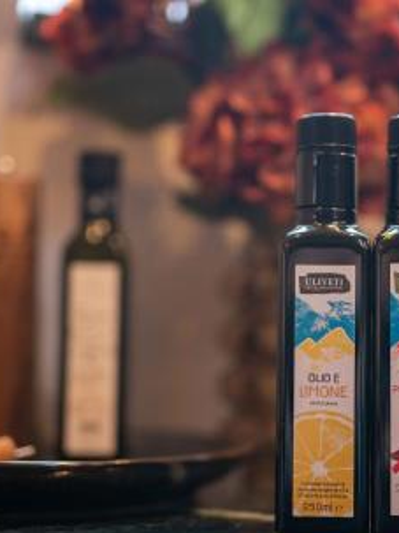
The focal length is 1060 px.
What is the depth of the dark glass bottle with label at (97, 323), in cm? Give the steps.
Edge pixels: (98, 150), (91, 458)
Physical size ~ 29.9 cm
Apparent size = sqrt((98 - 91)**2 + (458 - 150)**2) = 308 px
Depth = focal length * physical size / apparent size = 1060 * 29.9 / 308 = 102.9 cm
